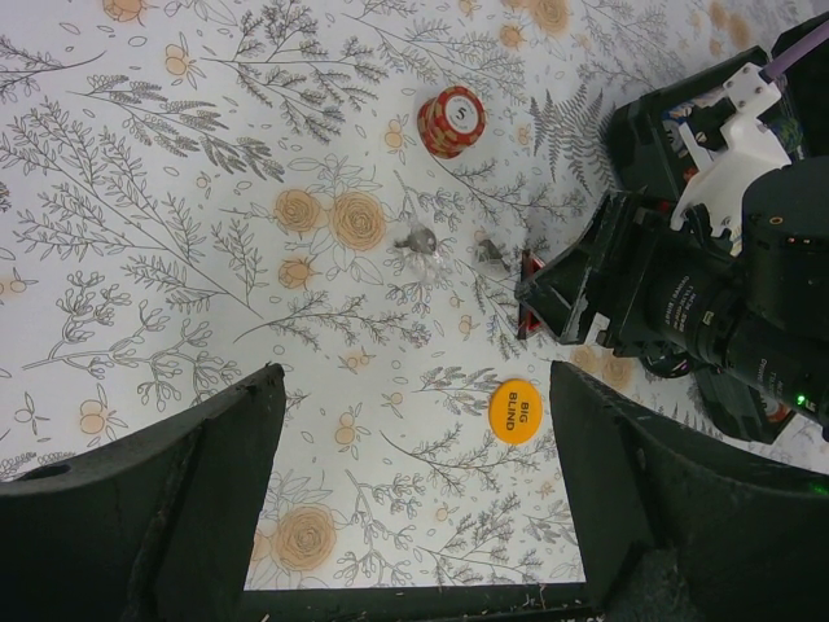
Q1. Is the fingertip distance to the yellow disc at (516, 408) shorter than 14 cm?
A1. No.

